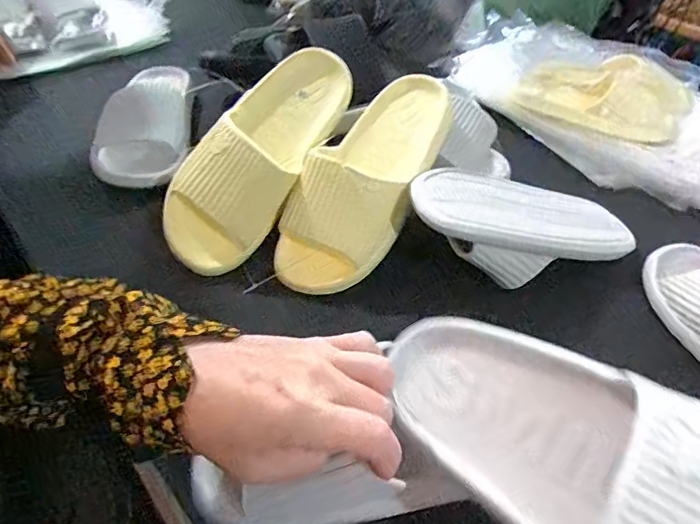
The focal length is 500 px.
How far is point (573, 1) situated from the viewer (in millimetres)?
1268

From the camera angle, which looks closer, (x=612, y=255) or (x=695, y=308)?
(x=695, y=308)

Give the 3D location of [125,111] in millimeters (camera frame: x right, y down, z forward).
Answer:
(-309, -207, 688)

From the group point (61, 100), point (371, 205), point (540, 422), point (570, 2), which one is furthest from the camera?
point (570, 2)

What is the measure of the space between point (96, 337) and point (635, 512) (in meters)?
0.266

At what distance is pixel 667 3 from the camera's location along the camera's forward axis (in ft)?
4.596

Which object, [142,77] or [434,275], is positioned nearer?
[434,275]

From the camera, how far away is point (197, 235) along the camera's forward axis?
50.1 centimetres

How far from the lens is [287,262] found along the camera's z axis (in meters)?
0.498

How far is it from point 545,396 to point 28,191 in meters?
0.565

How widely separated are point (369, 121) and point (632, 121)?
420 millimetres

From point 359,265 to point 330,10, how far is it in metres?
0.455

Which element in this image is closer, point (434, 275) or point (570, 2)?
point (434, 275)

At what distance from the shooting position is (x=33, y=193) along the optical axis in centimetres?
55.8

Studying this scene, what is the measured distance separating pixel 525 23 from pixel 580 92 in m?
0.190

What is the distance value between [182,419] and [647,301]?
482 millimetres

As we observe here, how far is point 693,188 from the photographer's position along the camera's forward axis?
651mm

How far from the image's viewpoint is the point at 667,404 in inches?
8.67

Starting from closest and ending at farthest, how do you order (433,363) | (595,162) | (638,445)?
(638,445)
(433,363)
(595,162)

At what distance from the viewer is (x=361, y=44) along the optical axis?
752mm

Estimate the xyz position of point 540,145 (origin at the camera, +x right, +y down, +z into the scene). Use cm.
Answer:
(25.9, -15.9, 68.1)

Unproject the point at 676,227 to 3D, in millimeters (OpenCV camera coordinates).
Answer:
(414, -43, 634)

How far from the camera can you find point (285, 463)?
24.5 cm
